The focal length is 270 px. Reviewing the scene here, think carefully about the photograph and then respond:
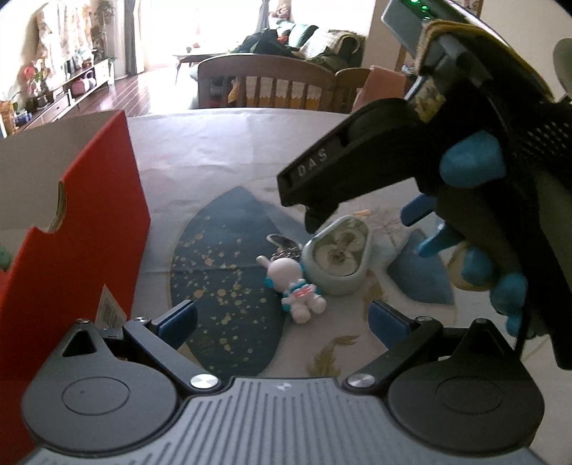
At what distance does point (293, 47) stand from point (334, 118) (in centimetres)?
224.2

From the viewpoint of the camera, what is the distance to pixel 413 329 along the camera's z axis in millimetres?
93

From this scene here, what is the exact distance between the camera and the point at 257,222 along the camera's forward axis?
0.776ft

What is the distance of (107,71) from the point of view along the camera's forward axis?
271.5 cm

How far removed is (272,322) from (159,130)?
32.9 centimetres

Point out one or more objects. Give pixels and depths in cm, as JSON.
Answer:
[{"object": "white astronaut keychain", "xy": [298, 288], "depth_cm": 17.6}, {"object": "pale green correction-tape dispenser", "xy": [338, 258], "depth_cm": 20.0}, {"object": "red cardboard box", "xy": [82, 229], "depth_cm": 10.5}, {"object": "patterned tablecloth", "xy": [222, 167], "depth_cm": 28.9}]

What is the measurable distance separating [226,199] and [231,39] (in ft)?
15.21

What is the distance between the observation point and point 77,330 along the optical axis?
0.07 m

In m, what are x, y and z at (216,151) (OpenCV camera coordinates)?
(-0.082, -0.107, 0.312)

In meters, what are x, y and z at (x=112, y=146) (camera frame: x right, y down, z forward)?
(-0.104, -0.056, 0.132)

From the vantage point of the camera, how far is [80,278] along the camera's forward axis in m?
0.10

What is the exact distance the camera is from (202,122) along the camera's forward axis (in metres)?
0.37

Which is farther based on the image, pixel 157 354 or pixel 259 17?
pixel 259 17

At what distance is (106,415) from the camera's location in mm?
37

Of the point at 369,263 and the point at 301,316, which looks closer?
the point at 301,316

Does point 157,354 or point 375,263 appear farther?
point 375,263

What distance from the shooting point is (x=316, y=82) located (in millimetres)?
743

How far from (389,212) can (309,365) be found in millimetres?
184
